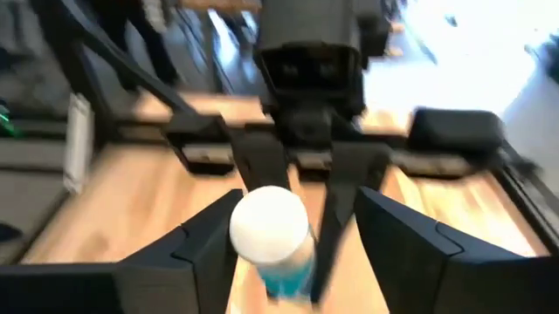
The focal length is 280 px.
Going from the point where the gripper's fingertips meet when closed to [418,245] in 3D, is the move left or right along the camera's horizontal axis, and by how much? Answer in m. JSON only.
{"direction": "right", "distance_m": 0.023}

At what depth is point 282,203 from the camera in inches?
3.28

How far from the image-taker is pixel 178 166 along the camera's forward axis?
50.0 cm

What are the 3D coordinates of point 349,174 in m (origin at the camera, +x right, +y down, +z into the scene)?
(0.034, 0.009, 0.136)

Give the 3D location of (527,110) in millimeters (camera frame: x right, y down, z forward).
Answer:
(1846, -327, 2088)

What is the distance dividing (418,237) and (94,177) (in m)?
0.53

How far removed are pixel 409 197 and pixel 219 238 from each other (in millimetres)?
457

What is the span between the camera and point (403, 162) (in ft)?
0.53

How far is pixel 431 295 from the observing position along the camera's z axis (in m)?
0.06

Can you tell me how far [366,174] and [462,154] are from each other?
5.8cm

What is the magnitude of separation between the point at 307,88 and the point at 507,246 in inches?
17.19

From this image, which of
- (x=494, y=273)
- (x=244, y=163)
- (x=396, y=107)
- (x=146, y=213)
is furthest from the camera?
(x=396, y=107)

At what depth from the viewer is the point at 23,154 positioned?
0.51 m

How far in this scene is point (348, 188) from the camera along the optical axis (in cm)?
13.1

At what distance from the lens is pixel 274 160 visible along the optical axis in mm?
138

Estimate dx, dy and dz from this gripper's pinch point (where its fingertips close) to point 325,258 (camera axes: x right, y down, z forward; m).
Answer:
(0.009, 0.025, 0.009)

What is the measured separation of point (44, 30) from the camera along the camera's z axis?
1.289 feet

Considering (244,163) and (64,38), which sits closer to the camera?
(244,163)

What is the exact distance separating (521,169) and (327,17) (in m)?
0.56

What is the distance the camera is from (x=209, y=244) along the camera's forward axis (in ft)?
0.22

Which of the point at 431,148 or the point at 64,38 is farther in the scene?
the point at 64,38

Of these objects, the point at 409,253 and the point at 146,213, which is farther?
the point at 146,213

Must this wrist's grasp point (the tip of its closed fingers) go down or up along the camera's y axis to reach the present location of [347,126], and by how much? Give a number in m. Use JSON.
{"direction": "up", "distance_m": 0.034}

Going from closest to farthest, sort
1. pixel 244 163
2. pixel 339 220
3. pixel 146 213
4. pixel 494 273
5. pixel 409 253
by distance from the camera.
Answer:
pixel 494 273
pixel 409 253
pixel 339 220
pixel 244 163
pixel 146 213

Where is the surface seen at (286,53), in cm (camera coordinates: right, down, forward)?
(0.4, -4.9, 13.9)

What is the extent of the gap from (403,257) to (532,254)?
0.47m

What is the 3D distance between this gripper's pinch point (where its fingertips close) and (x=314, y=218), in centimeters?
33.2
